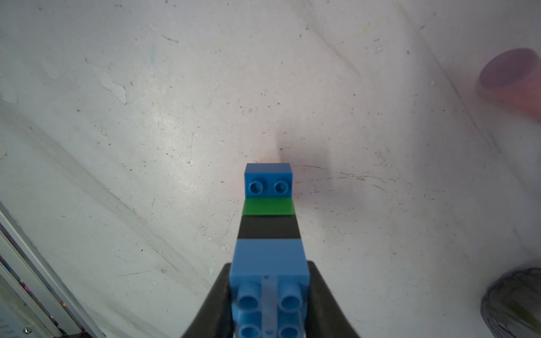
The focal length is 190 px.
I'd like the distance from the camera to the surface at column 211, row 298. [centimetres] 7.2 centimetres or so.
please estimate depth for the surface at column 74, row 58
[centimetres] Estimated at 15.3 centimetres.
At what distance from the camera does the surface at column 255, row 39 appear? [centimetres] It's about 14.8 centimetres away.
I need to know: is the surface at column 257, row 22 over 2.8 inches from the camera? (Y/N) Y
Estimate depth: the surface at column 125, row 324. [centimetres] Close to 25.6 centimetres.
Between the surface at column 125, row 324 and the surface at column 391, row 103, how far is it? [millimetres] Just about 399 millimetres.
